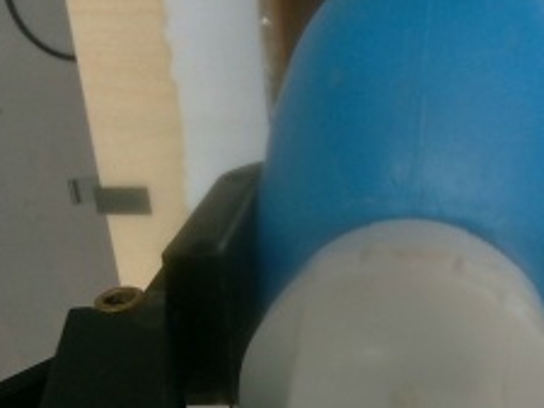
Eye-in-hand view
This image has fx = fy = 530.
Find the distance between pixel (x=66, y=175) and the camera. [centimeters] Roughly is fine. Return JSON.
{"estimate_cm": 123}
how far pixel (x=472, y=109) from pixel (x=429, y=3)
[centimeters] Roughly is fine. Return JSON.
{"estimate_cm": 2}
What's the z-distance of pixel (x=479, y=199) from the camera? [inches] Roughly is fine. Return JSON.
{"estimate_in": 3}
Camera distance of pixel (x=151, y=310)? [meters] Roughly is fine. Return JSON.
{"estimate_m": 0.07}
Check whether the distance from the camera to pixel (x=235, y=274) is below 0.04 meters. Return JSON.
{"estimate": false}
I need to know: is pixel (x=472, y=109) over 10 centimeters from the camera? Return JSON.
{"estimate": false}
